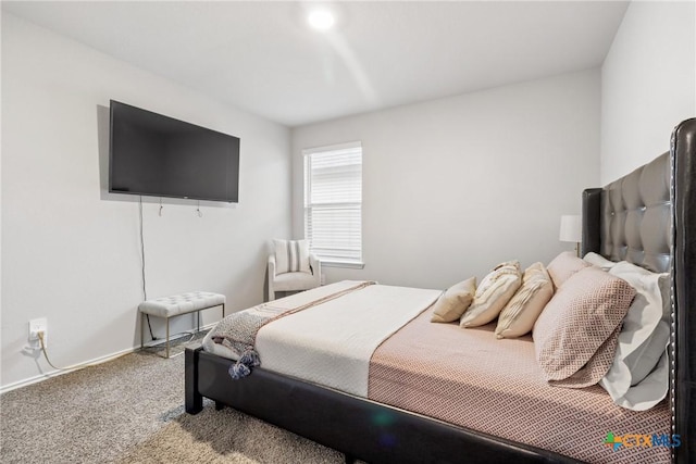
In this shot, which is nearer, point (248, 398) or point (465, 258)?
point (248, 398)

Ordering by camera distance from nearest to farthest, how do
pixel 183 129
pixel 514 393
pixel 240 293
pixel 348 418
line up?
pixel 514 393, pixel 348 418, pixel 183 129, pixel 240 293

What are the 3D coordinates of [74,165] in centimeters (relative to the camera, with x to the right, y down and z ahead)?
(-214, -52, 257)

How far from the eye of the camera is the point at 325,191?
463 cm

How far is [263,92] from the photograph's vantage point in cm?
355

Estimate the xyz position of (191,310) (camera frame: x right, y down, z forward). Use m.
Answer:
(-1.38, 0.69, 2.90)

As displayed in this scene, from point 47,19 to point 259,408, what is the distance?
2.97m

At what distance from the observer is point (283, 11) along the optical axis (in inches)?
86.6

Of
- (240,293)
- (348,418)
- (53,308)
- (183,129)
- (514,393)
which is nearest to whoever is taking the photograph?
(514,393)

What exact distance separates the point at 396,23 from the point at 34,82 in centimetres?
263

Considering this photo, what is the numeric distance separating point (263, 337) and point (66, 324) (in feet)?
6.30

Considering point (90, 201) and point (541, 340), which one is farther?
point (90, 201)

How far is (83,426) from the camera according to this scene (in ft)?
5.98

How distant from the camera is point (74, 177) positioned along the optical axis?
8.45 feet

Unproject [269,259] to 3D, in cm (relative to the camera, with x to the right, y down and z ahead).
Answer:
(-98, 34, 407)

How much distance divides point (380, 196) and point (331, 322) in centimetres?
252

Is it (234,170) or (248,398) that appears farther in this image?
(234,170)

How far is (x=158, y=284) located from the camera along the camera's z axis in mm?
3146

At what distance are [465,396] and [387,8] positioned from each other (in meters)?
2.31

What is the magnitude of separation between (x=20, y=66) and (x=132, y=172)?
94 centimetres

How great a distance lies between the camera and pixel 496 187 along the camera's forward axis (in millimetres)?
3453

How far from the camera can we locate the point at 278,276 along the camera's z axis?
401cm

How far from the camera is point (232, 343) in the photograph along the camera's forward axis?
1816mm
